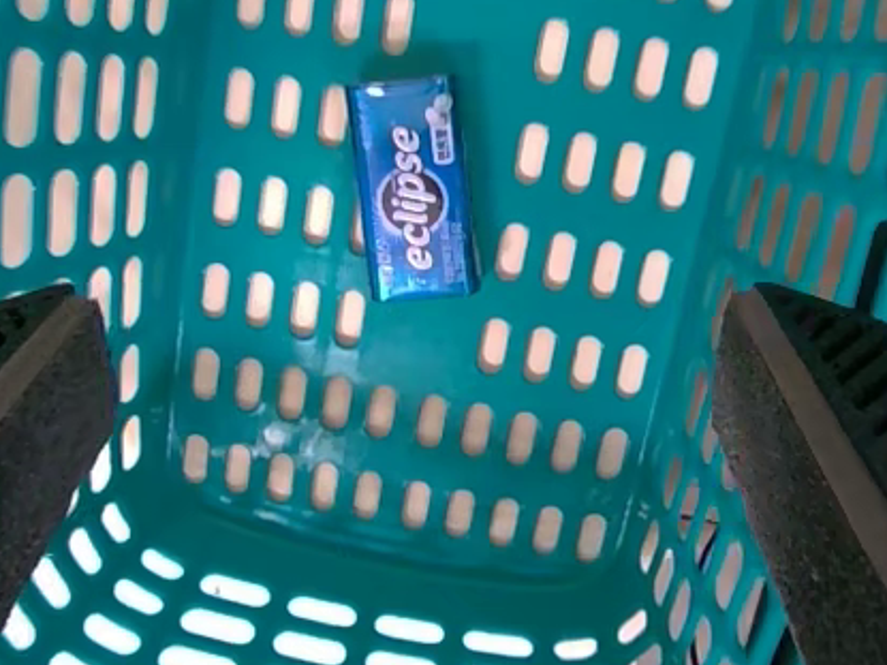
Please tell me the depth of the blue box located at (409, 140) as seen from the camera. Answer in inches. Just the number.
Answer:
11.1
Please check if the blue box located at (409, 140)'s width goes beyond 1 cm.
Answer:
Yes
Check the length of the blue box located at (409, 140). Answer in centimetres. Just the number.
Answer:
7.4
